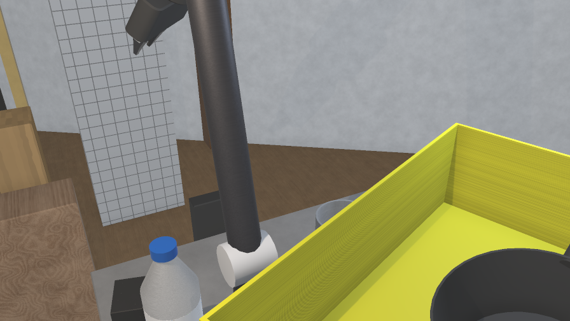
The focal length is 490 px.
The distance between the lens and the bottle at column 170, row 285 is five hundred fifty millimetres.
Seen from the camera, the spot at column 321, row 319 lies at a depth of seven hundred six millimetres.
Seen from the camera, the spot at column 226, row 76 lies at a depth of five hundred two millimetres.
